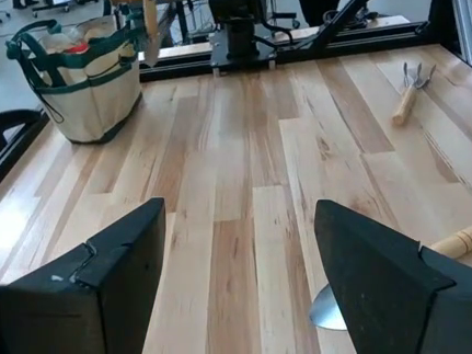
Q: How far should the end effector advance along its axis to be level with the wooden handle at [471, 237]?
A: Around 0.166 m.
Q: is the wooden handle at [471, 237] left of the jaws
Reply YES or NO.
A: NO.
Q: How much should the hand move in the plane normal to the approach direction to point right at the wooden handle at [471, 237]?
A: Right: 0.211 m, down: 0.111 m.
